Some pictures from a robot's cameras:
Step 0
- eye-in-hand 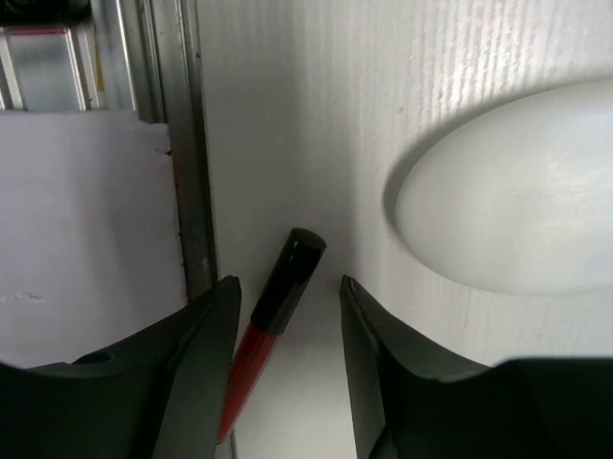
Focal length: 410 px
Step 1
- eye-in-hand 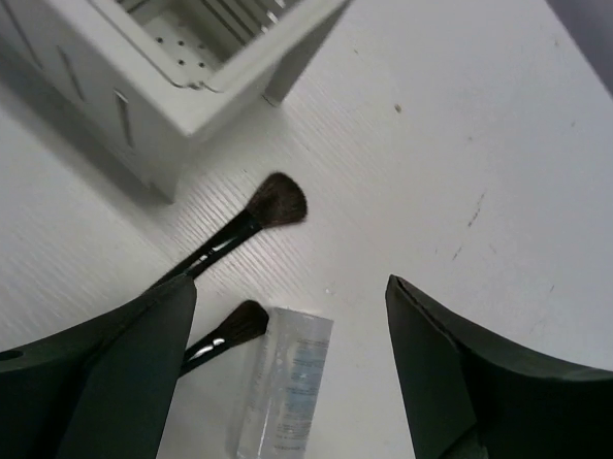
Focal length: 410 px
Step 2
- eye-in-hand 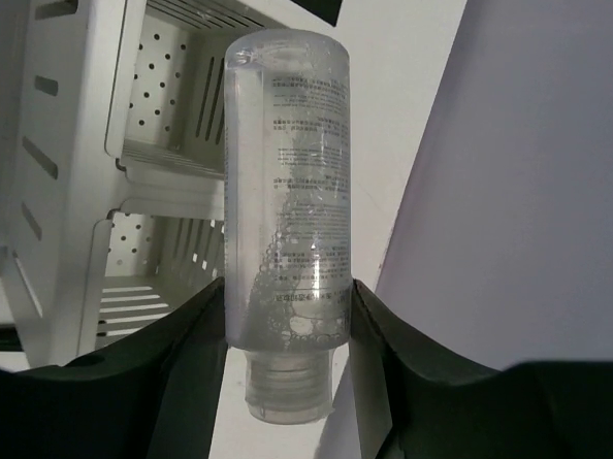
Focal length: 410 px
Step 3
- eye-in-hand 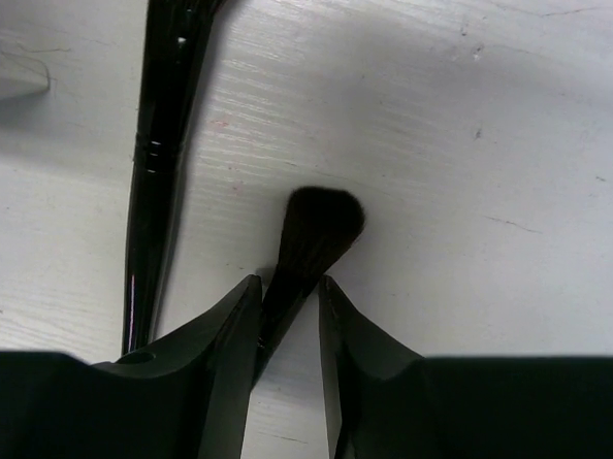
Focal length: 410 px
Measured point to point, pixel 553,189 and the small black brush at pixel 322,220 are 7 cm apart.
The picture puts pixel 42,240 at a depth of 15 cm.
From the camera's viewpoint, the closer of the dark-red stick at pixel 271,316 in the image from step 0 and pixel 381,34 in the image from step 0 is pixel 381,34 in the image from step 0.
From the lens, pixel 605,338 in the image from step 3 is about 15 cm away.
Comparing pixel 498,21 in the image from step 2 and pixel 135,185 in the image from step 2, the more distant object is pixel 498,21 in the image from step 2.
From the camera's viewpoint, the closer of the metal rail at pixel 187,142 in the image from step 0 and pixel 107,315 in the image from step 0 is the metal rail at pixel 187,142 in the image from step 0.
